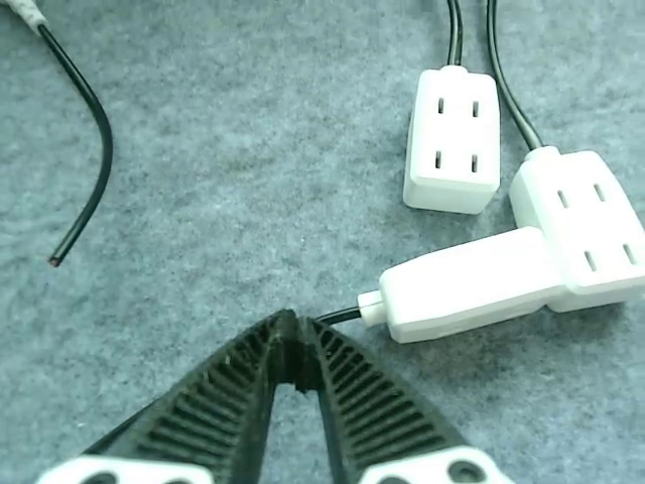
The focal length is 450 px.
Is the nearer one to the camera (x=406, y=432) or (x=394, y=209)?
(x=406, y=432)

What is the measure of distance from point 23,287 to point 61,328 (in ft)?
0.07

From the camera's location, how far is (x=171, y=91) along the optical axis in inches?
7.54

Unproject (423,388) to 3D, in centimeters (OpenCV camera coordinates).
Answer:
(2.9, 4.6, 14.4)

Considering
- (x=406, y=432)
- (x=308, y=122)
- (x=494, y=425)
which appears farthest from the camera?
(x=308, y=122)

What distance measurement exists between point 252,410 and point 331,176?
0.337ft

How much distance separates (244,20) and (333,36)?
41mm

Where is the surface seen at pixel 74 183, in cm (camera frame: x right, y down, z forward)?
(-10.1, -2.3, 17.7)

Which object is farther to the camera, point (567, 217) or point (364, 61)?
point (364, 61)

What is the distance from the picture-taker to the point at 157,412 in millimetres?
87

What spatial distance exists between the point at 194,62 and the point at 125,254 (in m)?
0.09

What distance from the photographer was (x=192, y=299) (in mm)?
158

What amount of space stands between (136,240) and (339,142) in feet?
0.28

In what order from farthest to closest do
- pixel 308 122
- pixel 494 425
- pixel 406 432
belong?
pixel 308 122 > pixel 494 425 > pixel 406 432

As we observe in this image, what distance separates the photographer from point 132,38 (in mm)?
203

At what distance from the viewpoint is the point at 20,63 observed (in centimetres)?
20.1

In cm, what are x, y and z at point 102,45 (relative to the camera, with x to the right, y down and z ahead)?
(-10.3, -8.7, 20.3)

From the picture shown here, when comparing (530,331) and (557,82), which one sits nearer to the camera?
(530,331)

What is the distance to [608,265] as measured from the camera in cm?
13.2

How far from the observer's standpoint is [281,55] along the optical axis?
19.6 cm

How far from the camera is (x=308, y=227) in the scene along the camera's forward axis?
16.6cm

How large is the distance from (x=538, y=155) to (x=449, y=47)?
0.06 metres

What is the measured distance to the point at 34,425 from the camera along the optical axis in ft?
0.48
